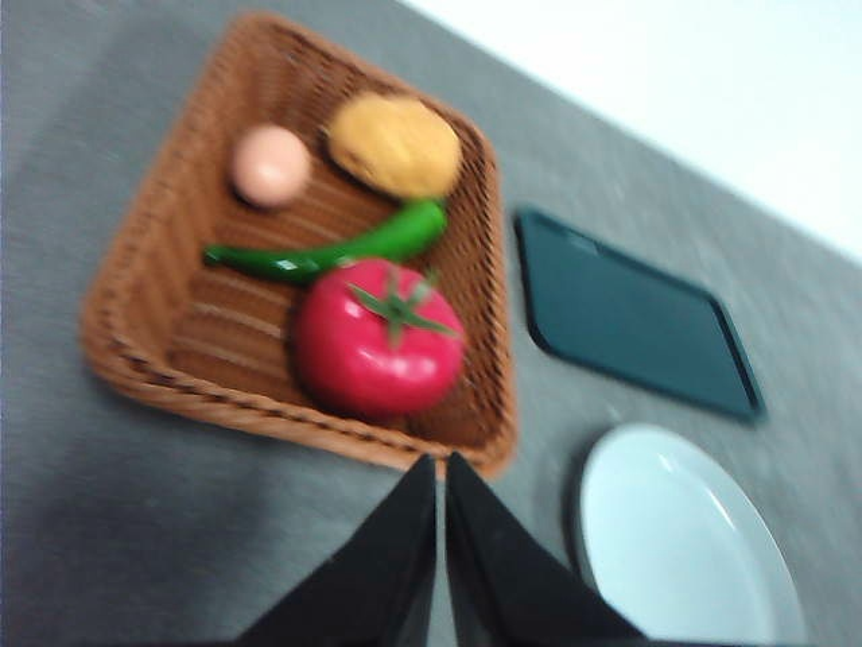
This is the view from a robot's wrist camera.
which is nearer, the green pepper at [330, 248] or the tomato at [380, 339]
the tomato
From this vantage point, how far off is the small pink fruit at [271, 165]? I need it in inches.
around 13.4 in
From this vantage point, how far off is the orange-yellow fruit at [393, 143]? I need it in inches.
around 15.2 in
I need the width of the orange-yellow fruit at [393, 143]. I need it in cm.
around 6.3 cm
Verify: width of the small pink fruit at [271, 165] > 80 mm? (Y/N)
N
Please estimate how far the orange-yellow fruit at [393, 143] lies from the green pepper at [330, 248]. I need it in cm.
around 8.8 cm
